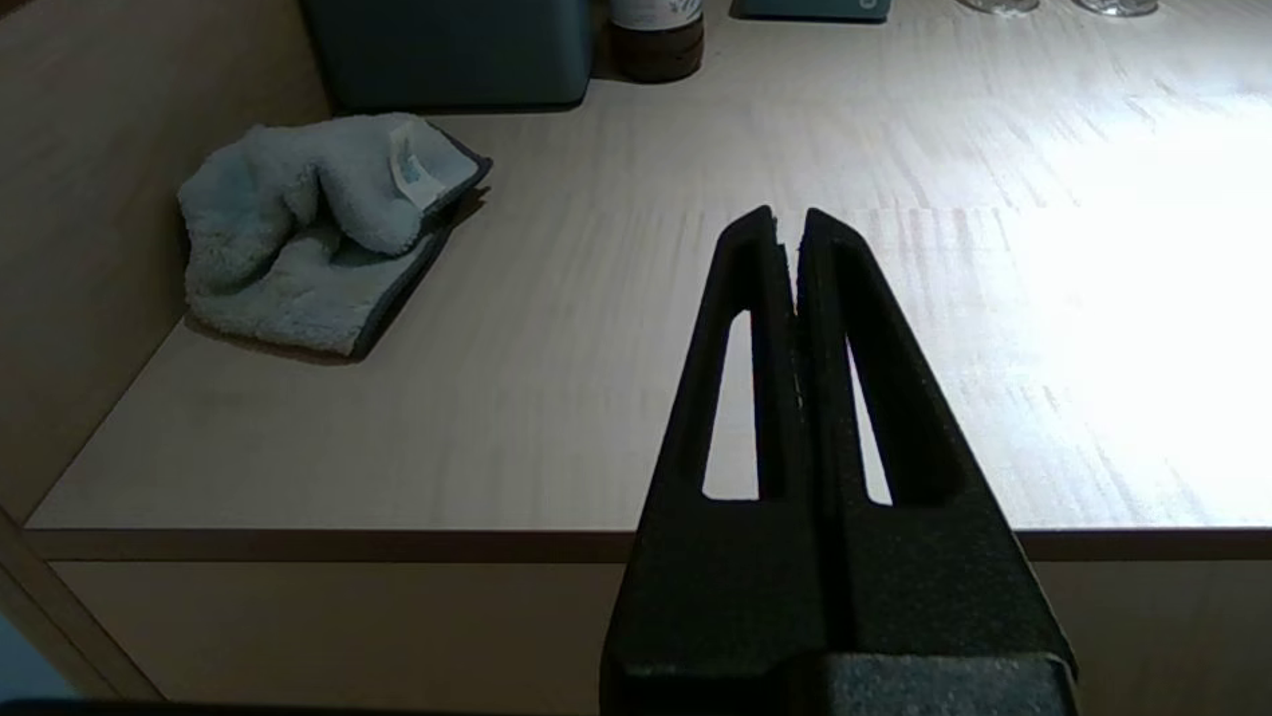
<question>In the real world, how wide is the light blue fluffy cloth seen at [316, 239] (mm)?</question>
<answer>Approximately 114 mm.</answer>
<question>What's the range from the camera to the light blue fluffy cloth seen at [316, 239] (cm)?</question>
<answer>Looks like 41.7 cm.</answer>
